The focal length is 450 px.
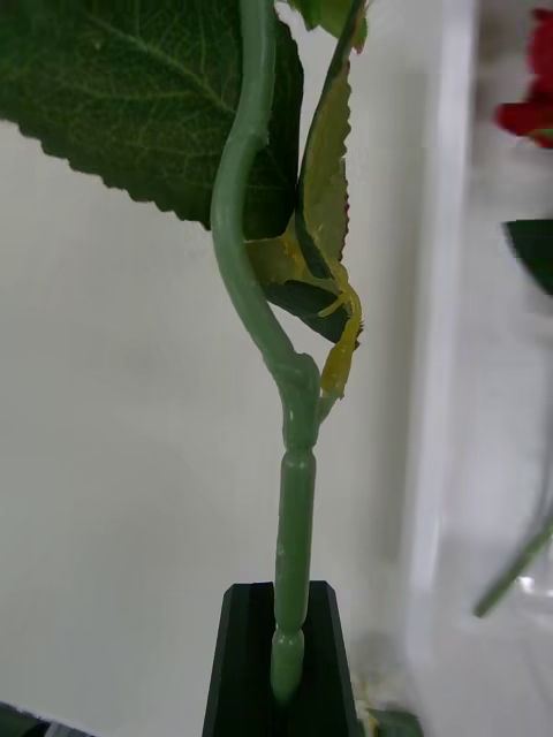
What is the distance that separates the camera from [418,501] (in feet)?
0.862

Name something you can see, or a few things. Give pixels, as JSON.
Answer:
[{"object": "green leafy stem", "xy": [294, 508]}]

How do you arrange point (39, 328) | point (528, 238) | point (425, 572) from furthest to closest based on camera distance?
point (39, 328) > point (425, 572) > point (528, 238)

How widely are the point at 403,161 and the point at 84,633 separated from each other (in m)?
0.409

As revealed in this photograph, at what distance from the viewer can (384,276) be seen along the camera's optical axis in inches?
9.86

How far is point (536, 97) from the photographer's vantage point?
20.0 centimetres

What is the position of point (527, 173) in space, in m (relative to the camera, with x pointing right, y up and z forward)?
(0.124, 0.096, 0.217)

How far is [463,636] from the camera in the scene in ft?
0.873

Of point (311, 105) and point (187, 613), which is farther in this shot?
point (187, 613)

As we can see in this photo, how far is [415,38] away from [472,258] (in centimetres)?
11.5

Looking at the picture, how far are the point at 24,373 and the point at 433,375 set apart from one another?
286 millimetres

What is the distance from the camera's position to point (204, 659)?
12.94 inches

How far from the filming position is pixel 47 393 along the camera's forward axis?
331 millimetres

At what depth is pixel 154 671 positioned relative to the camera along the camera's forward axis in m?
0.345

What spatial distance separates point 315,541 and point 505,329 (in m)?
0.169

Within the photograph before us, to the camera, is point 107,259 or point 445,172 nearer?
point 445,172

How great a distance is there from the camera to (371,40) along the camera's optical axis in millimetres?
233

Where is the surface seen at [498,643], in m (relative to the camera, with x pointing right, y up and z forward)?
(0.132, -0.158, 0.260)
